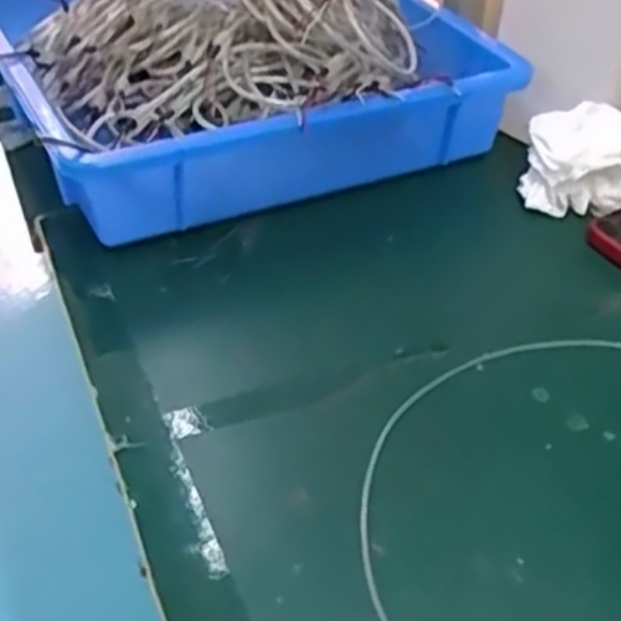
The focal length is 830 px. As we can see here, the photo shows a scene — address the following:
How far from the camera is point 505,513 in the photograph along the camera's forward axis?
17.57 inches

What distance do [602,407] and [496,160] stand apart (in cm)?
26.6

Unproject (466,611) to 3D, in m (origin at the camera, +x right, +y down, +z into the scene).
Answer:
(0.078, 0.151, 0.401)

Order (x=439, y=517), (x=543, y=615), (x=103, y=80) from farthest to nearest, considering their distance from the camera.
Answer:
(x=103, y=80), (x=439, y=517), (x=543, y=615)

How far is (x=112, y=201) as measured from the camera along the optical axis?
56.2cm

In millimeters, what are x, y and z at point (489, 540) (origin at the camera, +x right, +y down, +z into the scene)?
(96, 123, 432)

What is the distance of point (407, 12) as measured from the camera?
0.749 meters

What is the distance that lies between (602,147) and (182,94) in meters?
0.314

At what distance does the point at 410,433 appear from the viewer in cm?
48.5

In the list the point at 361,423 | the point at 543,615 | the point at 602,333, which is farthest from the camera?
the point at 602,333

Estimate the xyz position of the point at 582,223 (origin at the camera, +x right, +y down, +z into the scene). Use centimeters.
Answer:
(20.9, -6.5, 64.5)

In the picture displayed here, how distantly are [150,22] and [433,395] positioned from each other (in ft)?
1.266

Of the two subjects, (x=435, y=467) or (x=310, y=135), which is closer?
(x=435, y=467)

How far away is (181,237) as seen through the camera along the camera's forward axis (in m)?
0.606

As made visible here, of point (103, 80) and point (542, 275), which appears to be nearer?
point (542, 275)

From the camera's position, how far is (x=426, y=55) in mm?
731

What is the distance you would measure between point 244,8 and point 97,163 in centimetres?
20.5

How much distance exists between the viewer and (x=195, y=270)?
58.8 centimetres

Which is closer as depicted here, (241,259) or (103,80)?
(241,259)

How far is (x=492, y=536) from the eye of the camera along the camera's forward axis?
1.425ft

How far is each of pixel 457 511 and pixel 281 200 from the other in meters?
0.284

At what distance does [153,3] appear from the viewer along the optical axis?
678 mm
